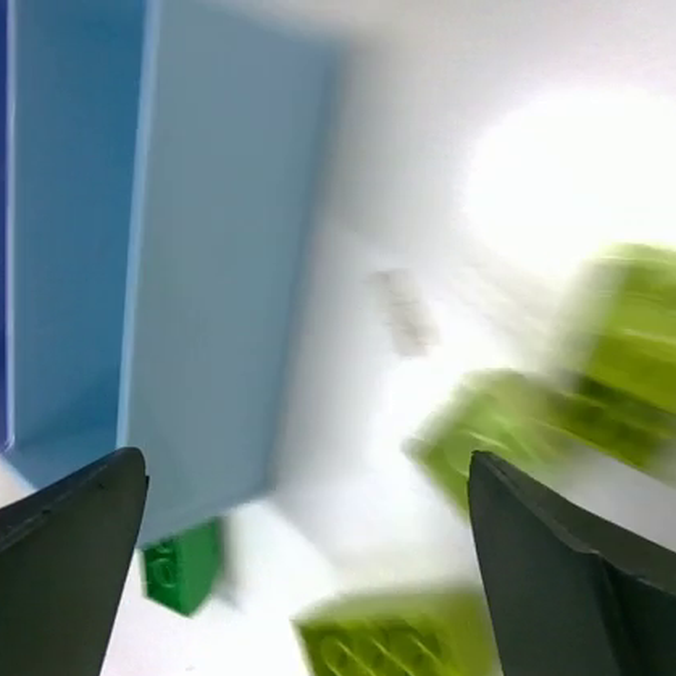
Suppose a half-photo thumbnail must exclude the green lego located at (183, 563). Which half, left or right, should it show? Right
If I tell someone standing where the camera is to look right of the green brick located at (388, 649) to find the green lego located at (183, 563), is that correct advice? No
